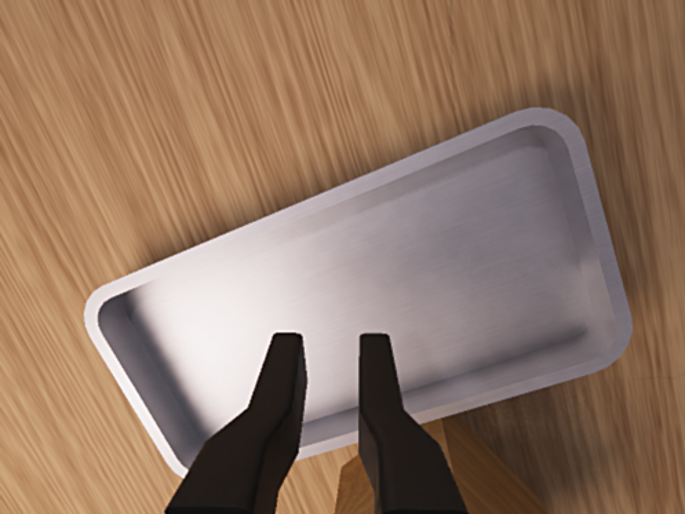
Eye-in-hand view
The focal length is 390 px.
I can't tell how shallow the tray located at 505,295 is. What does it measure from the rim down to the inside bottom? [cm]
1.7 centimeters
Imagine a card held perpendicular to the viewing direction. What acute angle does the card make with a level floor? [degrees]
15 deg
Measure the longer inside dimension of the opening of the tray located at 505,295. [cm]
18.2 centimeters
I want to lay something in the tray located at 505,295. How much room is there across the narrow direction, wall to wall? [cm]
8.7 centimeters
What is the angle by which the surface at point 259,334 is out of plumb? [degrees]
90 deg
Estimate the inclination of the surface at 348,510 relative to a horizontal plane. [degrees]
90 deg
